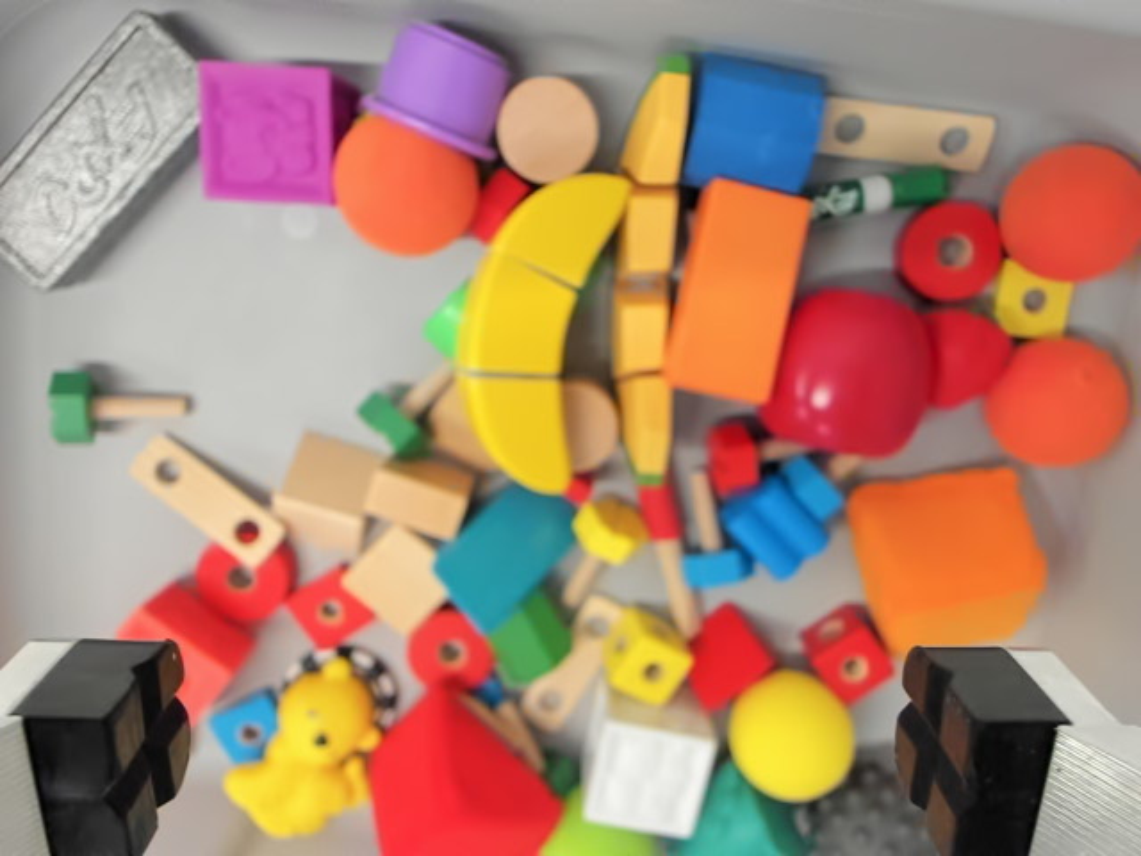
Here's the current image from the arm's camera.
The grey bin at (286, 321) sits 18 in from the camera.
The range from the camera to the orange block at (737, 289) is 15 in.
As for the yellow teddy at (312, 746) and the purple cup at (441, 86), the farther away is the yellow teddy.
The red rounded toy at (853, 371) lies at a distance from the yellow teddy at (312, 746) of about 13 in.
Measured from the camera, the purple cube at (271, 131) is 15 in away.
